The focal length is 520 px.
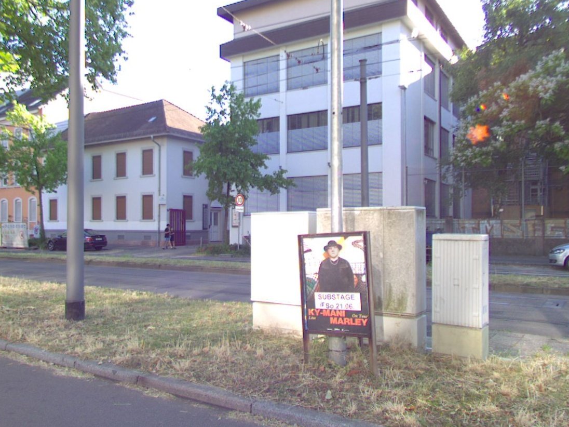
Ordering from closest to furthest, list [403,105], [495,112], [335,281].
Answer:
[335,281] < [495,112] < [403,105]

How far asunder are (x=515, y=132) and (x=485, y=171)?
432 cm

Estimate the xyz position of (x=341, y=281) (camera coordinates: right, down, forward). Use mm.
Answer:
(487, 575, 4585)

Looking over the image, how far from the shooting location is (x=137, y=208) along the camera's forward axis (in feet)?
123

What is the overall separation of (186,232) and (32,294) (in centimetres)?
2881

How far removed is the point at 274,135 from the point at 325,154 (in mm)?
3796

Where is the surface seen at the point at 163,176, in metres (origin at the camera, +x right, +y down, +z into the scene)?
(-8.72, -2.54, 36.39)

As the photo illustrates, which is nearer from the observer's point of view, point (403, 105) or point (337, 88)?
point (337, 88)

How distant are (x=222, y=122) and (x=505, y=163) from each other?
14.4 m

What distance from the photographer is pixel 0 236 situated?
121 ft

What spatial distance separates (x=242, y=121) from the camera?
28.2m

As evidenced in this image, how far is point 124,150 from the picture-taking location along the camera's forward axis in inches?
1510

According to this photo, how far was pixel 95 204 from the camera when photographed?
3991 cm

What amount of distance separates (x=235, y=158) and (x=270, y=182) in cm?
231

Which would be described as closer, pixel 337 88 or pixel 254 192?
pixel 337 88

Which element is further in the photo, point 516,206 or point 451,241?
point 516,206

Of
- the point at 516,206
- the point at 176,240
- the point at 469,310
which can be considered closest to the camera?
the point at 469,310

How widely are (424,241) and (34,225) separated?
4502 cm

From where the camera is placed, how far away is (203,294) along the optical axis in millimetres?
11875

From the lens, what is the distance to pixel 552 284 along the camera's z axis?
12.8 metres

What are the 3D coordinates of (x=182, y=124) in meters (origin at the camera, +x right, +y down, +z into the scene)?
(-8.17, -6.92, 40.72)

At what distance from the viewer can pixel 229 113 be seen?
92.2ft

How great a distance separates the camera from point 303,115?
1229 inches
